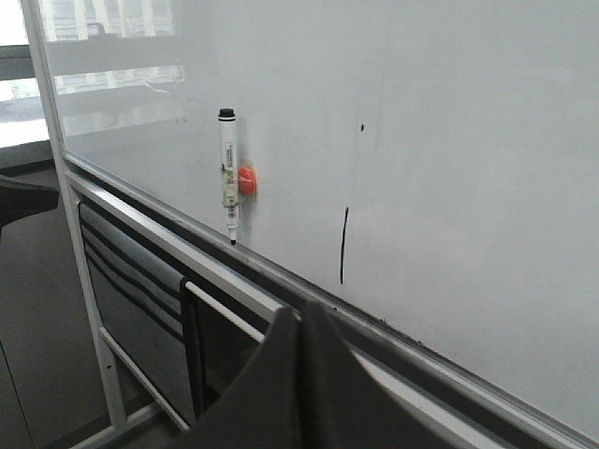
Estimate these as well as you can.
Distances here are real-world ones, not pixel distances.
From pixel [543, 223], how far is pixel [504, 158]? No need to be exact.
Roughly 4 centimeters in a straight line.
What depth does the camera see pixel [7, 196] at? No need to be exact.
Pixel [7, 196] sits about 43 centimeters away.
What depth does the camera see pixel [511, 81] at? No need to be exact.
24 centimeters or so.
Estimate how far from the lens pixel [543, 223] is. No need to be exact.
It's about 25 centimeters away.
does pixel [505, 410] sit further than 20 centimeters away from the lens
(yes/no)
yes
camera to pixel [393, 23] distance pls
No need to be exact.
28 centimeters from the camera.
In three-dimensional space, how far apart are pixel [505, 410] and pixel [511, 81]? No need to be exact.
They're about 20 centimeters apart.
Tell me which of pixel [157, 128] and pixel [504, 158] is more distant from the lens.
The farther one is pixel [157, 128].
